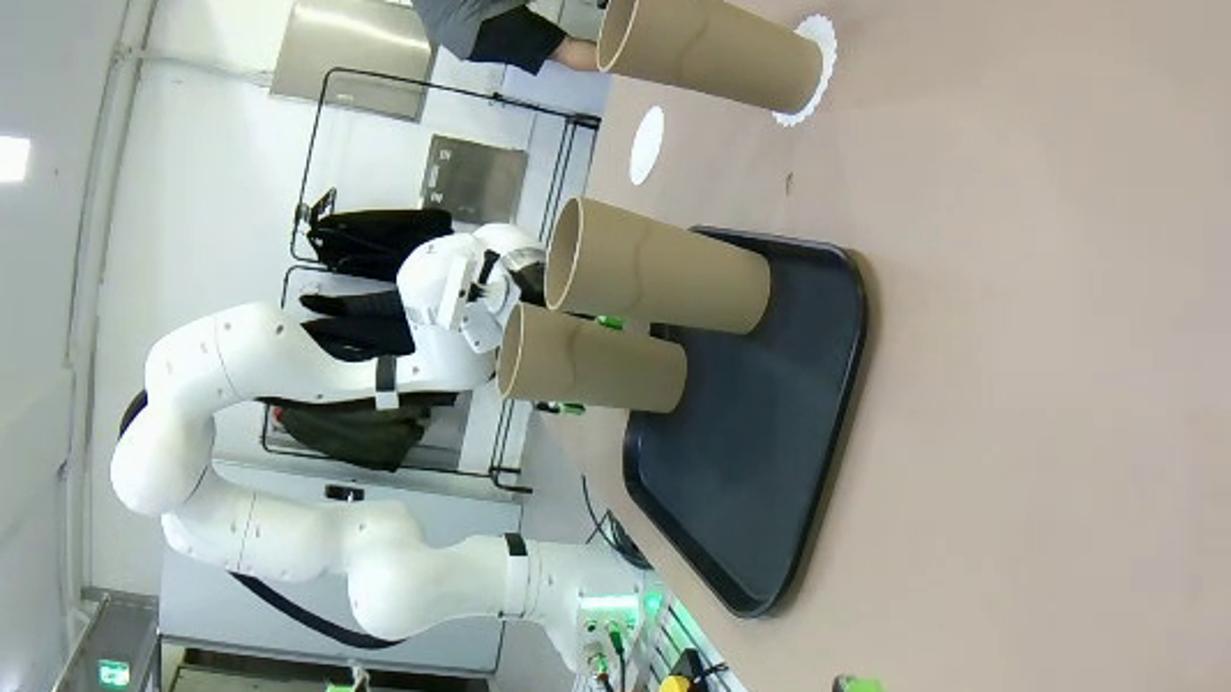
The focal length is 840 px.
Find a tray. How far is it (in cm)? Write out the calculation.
Pixel: (727, 474)
Edge pixels: (698, 571), (786, 241)
Span in the image = sqrt((786 - 698)^2 + (571 - 241)^2) = 342 px
Actual span: about 26.2 cm
Depth = focal length * actual span / span in the image = 840 * 26.2 / 342 = 64.4 cm
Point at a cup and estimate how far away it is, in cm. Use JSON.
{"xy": [618, 261], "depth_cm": 56.7}
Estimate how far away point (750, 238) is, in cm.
63.4
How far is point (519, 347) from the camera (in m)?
0.685
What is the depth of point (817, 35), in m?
0.582
